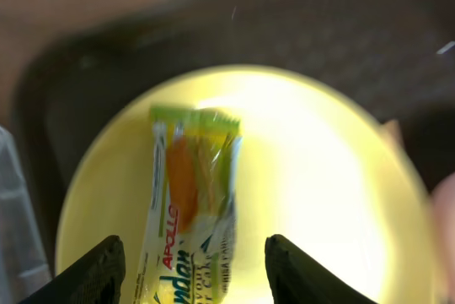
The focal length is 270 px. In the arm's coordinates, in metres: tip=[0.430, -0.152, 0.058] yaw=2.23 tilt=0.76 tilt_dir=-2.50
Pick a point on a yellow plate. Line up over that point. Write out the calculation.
Yellow plate: pixel (329, 192)
Going straight down, the gripper lands at: (189, 245)
Error right in the image ≈ 0.081 m
Error up in the image ≈ 0.030 m
Image right, in the arm's axes = (cos(yaw), sin(yaw)) = (cos(2.23), sin(2.23)) = (-0.612, 0.790)
Image up, in the arm's axes = (-sin(yaw), cos(yaw)) = (-0.790, -0.612)
Move = error right * image right + error up * image up = 0.081 * (-0.612, 0.790) + 0.030 * (-0.790, -0.612) = (-0.073, 0.046) m
New position = tip + move = (0.430, -0.152) + (-0.073, 0.046) = (0.357, -0.106) m
Length of the move = sqrt((-0.073)^2 + 0.046^2) = 0.086 m
Already lined up (within 0.02 m)? 0.086 >= 0.02, so no
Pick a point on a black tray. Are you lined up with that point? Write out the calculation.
Black tray: pixel (362, 45)
Going straight down, the gripper lands at: (189, 245)
Error right in the image ≈ 0.119 m
Error up in the image ≈ 0.133 m
Image right, in the arm's axes = (cos(yaw), sin(yaw)) = (cos(2.23), sin(2.23)) = (-0.612, 0.790)
Image up, in the arm's axes = (-sin(yaw), cos(yaw)) = (-0.790, -0.612)
Move = error right * image right + error up * image up = 0.119 * (-0.612, 0.790) + 0.133 * (-0.790, -0.612) = (-0.178, 0.013) m
New position = tip + move = (0.430, -0.152) + (-0.178, 0.013) = (0.252, -0.139) m
Length of the move = sqrt((-0.178)^2 + 0.013^2) = 0.178 m
Lined up (within 0.02 m)? 0.178 >= 0.02, so no
